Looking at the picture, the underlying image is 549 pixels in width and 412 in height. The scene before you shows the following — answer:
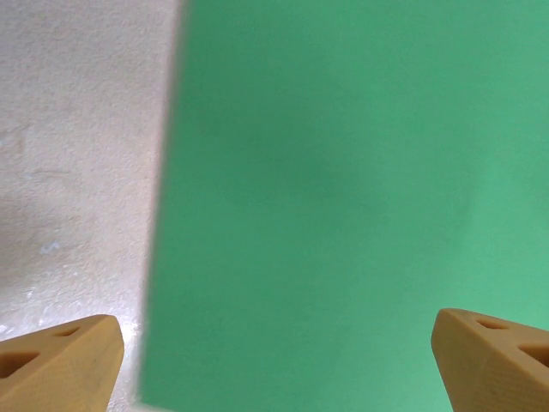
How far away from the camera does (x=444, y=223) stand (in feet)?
0.519

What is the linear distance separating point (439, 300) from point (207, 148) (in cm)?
13.3

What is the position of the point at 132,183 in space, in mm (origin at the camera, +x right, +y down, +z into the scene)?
(-54, -8, 130)

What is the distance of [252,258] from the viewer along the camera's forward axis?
150 mm

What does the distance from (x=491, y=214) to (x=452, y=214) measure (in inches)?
0.79

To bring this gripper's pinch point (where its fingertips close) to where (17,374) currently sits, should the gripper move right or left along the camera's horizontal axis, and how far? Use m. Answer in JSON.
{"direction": "left", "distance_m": 0.049}

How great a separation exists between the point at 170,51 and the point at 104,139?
46mm

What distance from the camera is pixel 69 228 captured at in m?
0.114

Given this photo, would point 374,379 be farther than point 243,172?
Yes

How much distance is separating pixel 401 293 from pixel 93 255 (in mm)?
136

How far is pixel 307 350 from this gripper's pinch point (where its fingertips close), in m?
0.077

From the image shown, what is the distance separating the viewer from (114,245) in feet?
0.420

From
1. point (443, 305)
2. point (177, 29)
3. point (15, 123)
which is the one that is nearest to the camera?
point (15, 123)

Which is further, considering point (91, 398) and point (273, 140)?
point (273, 140)

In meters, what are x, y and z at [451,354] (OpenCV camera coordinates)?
(0.047, 0.039, 0.085)

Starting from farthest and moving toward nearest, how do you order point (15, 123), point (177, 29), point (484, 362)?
point (177, 29) > point (15, 123) > point (484, 362)

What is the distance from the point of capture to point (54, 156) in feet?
0.352

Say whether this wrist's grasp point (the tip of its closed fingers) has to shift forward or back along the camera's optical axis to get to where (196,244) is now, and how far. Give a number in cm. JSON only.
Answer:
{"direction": "forward", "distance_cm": 5.2}

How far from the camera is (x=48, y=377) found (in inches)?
2.60

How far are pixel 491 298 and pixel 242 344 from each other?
0.125 meters

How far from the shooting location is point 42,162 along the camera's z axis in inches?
4.13

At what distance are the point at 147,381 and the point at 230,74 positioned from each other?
0.138m

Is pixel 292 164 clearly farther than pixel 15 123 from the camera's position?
Yes

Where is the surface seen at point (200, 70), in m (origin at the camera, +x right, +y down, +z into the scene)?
(-0.030, -0.056, 0.139)

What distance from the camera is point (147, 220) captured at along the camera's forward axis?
0.138 meters

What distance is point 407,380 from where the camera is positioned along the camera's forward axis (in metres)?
0.168

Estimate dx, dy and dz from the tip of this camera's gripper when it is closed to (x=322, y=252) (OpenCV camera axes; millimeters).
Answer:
(23, -12, 61)
